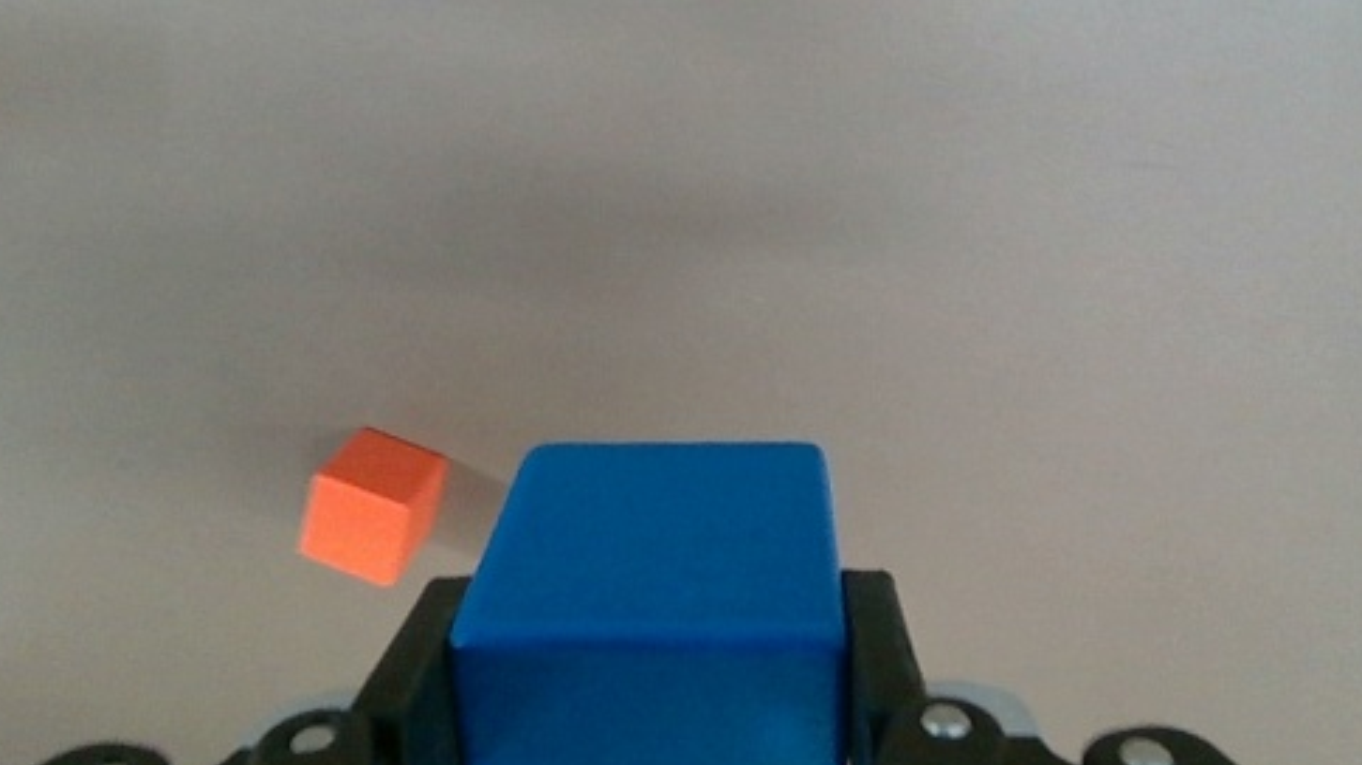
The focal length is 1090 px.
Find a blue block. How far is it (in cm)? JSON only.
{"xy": [640, 561], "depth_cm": 14.4}
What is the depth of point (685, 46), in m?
0.476
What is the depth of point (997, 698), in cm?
53.7
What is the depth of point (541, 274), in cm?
52.0
